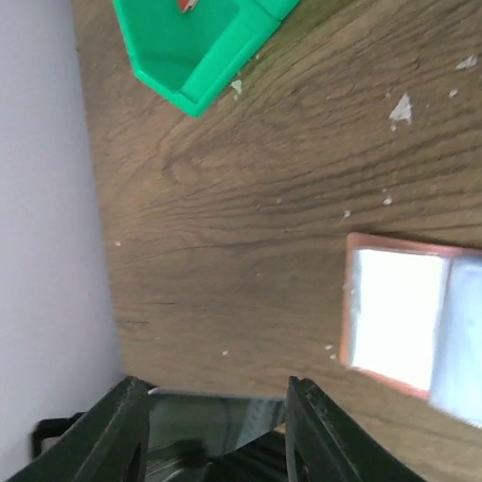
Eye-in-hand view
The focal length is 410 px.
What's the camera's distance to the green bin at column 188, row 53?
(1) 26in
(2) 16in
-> (2)
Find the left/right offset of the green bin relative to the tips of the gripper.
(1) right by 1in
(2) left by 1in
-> (2)
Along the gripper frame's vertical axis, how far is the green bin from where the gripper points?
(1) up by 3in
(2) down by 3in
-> (1)
